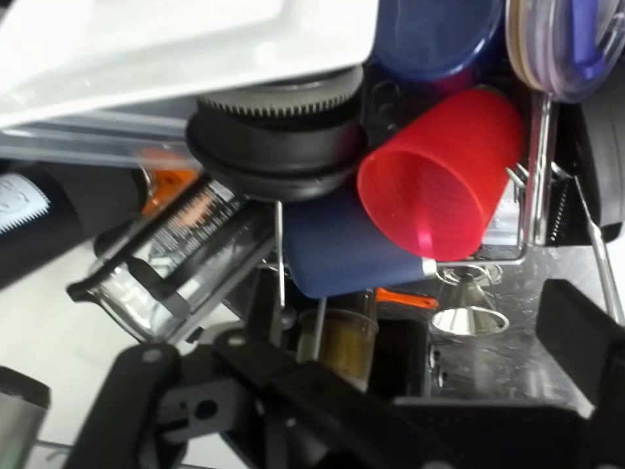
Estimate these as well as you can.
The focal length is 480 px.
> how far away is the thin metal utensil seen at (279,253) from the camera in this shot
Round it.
33 cm.
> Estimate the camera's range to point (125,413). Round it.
9 cm.
